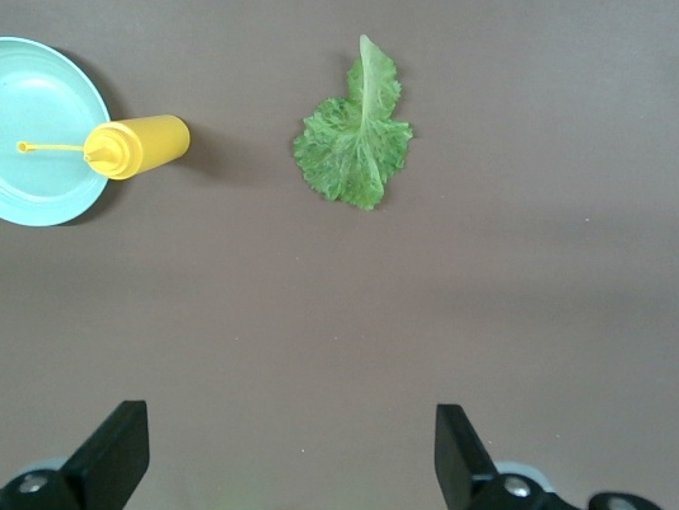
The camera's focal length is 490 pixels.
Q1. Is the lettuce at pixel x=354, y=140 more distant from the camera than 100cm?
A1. no

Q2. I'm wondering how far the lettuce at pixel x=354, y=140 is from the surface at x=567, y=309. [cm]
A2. roughly 32cm

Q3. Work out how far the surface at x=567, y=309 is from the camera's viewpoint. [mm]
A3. roughly 580mm

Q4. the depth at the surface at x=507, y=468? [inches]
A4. roughly 26in

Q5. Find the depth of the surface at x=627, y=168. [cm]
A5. roughly 53cm

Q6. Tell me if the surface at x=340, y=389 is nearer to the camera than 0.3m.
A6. no

